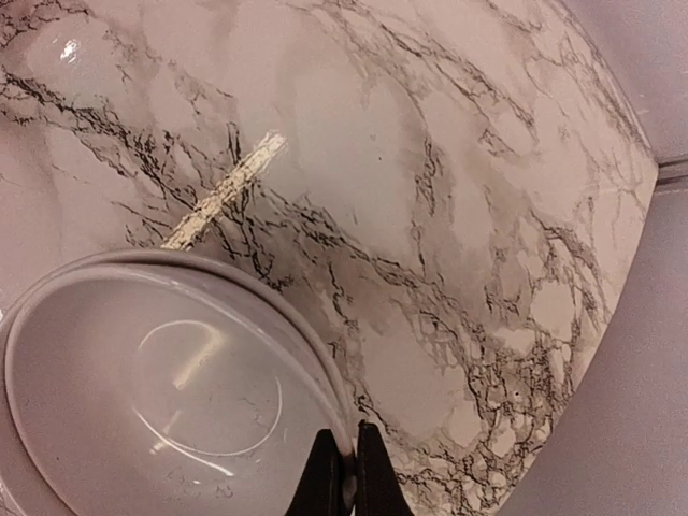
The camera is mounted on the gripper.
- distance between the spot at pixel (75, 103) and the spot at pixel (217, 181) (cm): 8.1
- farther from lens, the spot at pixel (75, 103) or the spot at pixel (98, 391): spot at pixel (75, 103)
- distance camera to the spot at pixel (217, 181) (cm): 15.6
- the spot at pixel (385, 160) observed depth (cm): 18.4
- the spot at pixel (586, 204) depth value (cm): 24.3
